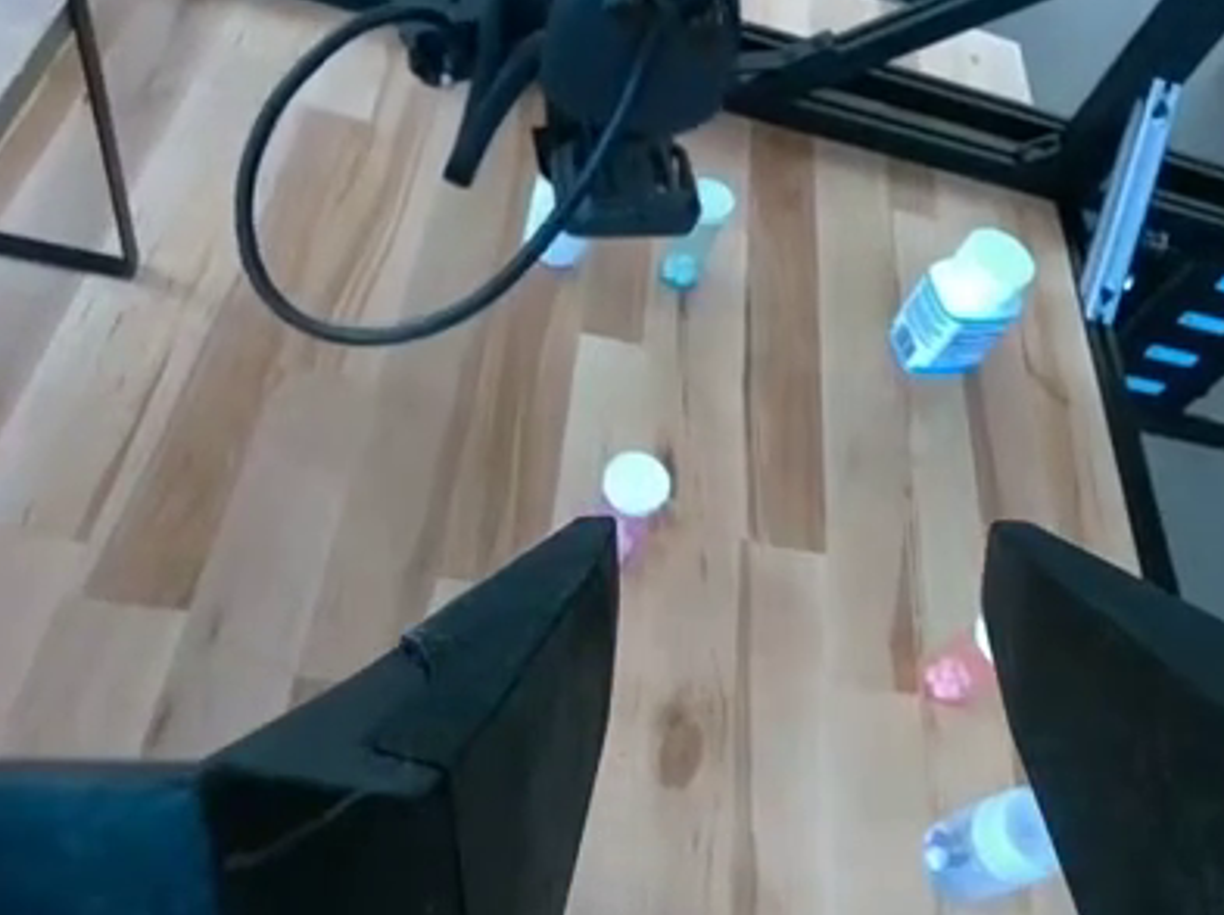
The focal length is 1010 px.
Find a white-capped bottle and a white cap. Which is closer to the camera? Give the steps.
White-capped bottle: pixel (967, 297), depth ~ 52.2 cm
White cap: pixel (636, 474), depth ~ 40.6 cm
Compare the depths: 40.6 < 52.2
Answer: white cap
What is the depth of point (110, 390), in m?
0.423
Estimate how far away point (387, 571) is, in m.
0.416
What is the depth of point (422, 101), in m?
0.572
